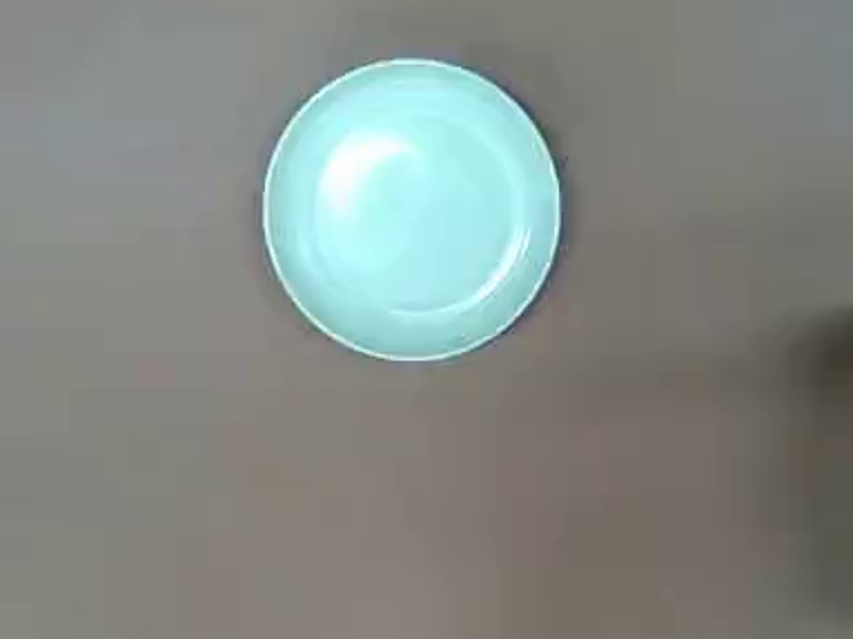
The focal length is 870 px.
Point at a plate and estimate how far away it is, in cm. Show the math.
Location: (410, 208)
Edge pixels: (412, 59), (412, 361)
Apparent size = 361 - 59 = 302 px
Real size: about 20.1 cm
Depth = focal length * real size / apparent size = 870 * 20.1 / 302 = 57.9 cm
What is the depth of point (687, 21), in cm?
56.5
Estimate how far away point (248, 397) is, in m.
0.646
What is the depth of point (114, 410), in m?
0.654
